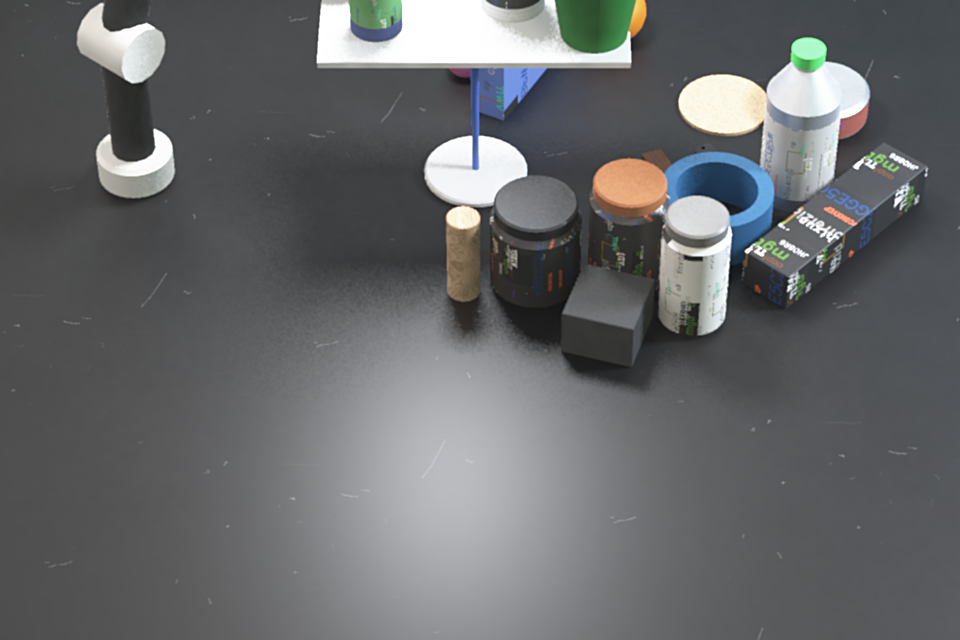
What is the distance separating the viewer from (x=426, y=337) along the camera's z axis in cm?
245.2

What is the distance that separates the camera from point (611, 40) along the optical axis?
242.3cm

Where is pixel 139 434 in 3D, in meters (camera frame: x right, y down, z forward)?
(-0.292, 0.098, 2.369)

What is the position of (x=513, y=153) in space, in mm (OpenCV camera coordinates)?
(32, -158, 2618)

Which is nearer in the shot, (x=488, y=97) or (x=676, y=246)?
(x=676, y=246)

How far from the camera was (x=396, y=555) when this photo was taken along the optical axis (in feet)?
7.446

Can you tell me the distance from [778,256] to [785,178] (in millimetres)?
106

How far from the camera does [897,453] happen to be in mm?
2349

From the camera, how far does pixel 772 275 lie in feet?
8.081

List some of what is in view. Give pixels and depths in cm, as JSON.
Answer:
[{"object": "bottle", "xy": [801, 127], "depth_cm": 249.6}, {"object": "box", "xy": [833, 225], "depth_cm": 249.6}]

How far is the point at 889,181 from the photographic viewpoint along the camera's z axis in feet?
8.330

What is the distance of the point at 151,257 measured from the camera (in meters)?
2.529

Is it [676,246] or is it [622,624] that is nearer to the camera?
[622,624]

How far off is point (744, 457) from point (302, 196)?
1.691ft

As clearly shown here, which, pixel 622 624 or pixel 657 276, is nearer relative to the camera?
pixel 622 624

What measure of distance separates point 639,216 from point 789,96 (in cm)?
19.8

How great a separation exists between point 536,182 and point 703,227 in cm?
16.9

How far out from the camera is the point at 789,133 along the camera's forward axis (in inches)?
98.62
